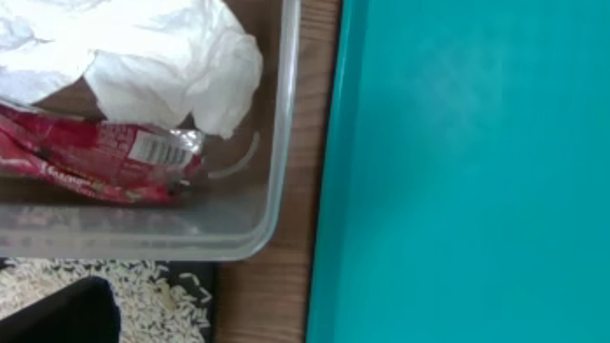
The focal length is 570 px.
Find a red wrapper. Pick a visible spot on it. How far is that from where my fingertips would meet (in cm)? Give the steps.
Where the fingertips would meet: at (385, 309), depth ≈ 9.5 cm
Red wrapper: at (116, 161), depth ≈ 30.7 cm
Forward = object depth - fingertip depth = 30.7 - 9.5 = 21.2 cm
Right of the fingertips ≈ -14.9 cm
Down from the fingertips ≈ -0.5 cm
Total distance = sqrt(forward^2 + right^2 + down^2) = sqrt(21.2^2 + (-14.9)^2 + (-0.5)^2) = 25.9 cm
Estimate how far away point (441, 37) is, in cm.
34.3
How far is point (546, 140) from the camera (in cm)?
35.1
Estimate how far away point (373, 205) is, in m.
0.342
